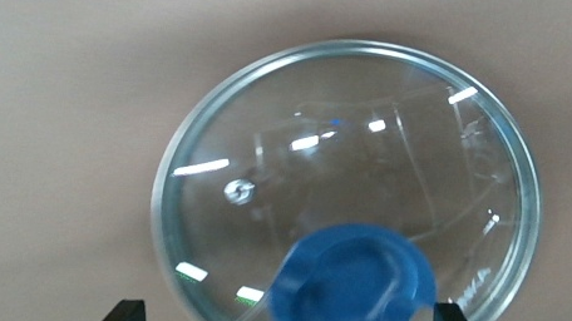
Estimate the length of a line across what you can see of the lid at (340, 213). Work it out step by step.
True span ~ 17.9 cm
Endpoints: (189, 311), (505, 109)
Span in pixels = sqrt((505 - 189)**2 + (311 - 109)**2) = 375 px
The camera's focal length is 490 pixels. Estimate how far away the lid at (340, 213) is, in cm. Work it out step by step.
Distance from the camera = focal length * true span / span in pixels = 490 * 17.9 / 375 = 23.4 cm
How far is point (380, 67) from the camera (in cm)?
20.4
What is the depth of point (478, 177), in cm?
22.1
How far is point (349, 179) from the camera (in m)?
0.22
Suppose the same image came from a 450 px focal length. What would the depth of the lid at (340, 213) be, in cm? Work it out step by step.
Distance from the camera = focal length * true span / span in pixels = 450 * 17.9 / 375 = 21.5 cm
